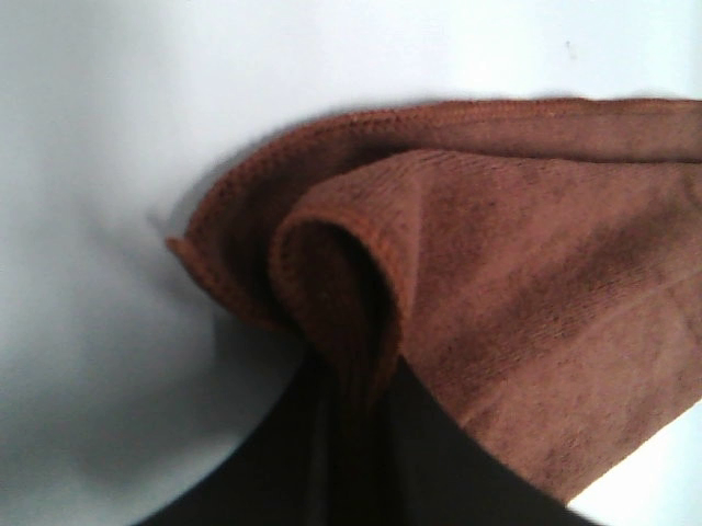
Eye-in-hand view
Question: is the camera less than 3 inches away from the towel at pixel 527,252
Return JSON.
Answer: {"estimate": false}

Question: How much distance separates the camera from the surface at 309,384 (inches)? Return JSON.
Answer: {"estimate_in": 3.8}

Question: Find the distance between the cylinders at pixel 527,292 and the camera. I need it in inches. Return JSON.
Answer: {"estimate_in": null}

